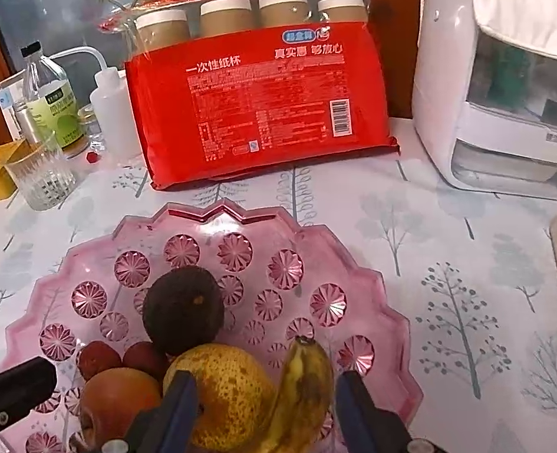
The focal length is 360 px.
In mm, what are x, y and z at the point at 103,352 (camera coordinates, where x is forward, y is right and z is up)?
(214, -120, -82)

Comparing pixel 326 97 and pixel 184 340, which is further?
pixel 326 97

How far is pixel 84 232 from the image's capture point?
369mm

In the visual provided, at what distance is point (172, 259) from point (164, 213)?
3.8cm

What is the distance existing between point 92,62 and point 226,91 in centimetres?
27.3

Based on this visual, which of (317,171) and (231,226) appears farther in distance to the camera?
(317,171)

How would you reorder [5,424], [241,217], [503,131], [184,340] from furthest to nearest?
[503,131], [241,217], [184,340], [5,424]

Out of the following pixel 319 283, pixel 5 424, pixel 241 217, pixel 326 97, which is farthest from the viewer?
pixel 326 97

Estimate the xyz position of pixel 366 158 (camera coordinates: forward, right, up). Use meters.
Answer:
(0.431, 0.107, 0.085)

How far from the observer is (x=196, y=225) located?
0.277 m

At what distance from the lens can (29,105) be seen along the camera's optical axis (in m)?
0.415

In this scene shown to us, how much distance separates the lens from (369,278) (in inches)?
8.77

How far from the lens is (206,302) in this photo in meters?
0.208

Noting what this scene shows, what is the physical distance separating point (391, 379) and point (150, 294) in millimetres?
161

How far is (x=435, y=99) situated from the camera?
361mm

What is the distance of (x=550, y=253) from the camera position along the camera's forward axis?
1.034 feet

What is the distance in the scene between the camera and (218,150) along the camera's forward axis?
369 millimetres

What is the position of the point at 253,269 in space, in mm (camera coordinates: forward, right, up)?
(273, -19, -33)

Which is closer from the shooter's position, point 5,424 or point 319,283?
point 5,424

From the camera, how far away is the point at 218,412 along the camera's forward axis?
176mm

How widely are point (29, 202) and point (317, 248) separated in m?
0.395

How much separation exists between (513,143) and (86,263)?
414 mm

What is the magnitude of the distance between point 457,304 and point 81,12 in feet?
2.126
